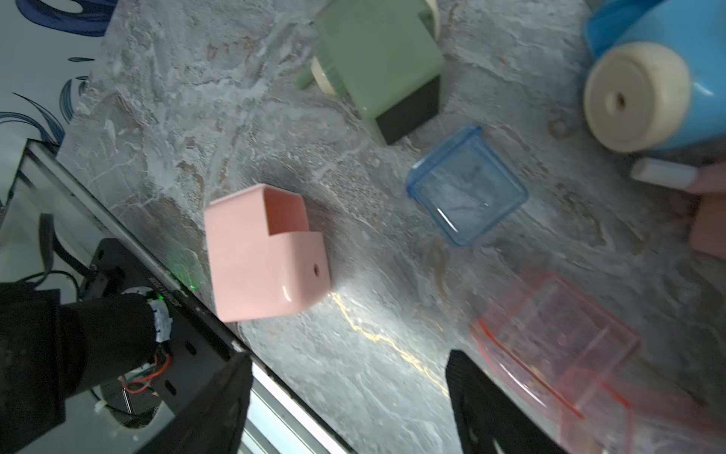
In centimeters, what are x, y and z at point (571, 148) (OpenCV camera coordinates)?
(13.8, -4.3, 15.9)

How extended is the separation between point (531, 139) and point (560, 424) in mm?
163

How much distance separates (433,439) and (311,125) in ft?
0.76

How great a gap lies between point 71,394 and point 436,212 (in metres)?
0.28

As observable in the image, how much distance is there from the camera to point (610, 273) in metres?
0.15

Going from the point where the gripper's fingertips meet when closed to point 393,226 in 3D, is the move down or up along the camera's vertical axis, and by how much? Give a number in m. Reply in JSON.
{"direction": "up", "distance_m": 0.048}

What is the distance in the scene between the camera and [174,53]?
0.27 metres

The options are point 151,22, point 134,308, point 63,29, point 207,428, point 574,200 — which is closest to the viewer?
point 207,428

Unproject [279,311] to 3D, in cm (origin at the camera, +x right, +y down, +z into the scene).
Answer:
(-4.4, 5.1, 15.5)

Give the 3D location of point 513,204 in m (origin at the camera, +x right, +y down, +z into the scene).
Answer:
(0.106, -0.011, 0.166)

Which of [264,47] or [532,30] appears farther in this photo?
[264,47]

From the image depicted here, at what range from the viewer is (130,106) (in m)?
0.28

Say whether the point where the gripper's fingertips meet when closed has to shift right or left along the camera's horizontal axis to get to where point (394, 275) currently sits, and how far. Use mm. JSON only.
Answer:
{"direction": "right", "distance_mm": 30}

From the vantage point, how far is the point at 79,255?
11.20 inches

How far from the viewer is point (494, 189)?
0.17m

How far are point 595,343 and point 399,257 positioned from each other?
0.401 feet

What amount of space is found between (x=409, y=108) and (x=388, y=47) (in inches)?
1.26

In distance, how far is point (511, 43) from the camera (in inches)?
6.83

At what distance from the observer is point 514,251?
0.16m

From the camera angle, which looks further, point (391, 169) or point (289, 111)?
point (289, 111)

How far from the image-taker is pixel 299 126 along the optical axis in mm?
216

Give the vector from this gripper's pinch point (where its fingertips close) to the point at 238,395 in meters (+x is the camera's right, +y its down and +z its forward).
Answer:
(-0.038, 0.003, -0.010)

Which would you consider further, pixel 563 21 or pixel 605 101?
pixel 563 21

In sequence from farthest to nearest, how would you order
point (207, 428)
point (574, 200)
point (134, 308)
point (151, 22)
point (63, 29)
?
point (63, 29) > point (151, 22) > point (134, 308) > point (574, 200) > point (207, 428)

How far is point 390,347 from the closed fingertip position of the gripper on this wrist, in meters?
0.10

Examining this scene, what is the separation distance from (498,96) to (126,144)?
360mm

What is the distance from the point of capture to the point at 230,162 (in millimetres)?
234
